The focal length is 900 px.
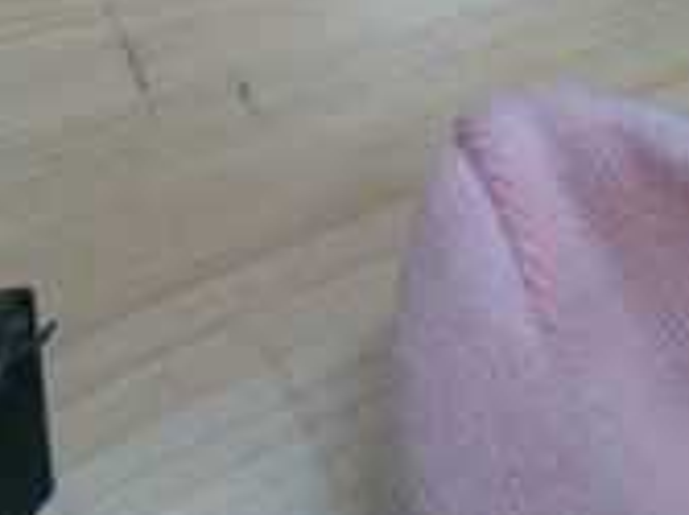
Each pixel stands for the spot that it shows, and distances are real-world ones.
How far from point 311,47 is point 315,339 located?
3.04 inches

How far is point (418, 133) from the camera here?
20.1cm

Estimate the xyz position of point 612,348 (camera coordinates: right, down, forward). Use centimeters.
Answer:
(4.0, 1.4, 13.5)

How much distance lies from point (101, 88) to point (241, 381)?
0.079m

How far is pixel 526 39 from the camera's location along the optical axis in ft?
0.722

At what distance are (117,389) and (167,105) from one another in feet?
0.227

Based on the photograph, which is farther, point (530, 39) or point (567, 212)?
point (530, 39)

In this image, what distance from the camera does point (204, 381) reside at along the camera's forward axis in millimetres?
165

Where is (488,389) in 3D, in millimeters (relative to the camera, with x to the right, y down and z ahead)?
(18, 16, 111)

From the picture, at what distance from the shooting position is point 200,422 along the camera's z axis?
0.161 m

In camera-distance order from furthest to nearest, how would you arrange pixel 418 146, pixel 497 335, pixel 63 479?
1. pixel 418 146
2. pixel 63 479
3. pixel 497 335

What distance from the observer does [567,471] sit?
0.106m

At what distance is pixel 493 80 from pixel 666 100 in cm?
4.1

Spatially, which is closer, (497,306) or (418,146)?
(497,306)

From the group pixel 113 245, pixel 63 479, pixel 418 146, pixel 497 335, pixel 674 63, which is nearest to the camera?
pixel 497 335

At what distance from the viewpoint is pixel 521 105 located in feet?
0.448

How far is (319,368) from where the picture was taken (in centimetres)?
16.9

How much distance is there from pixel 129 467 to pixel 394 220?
2.90 inches

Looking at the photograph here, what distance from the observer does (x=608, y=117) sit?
133 millimetres

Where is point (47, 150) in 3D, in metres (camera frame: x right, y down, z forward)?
(-0.064, -0.023, 0.190)

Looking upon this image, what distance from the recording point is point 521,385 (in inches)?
4.36
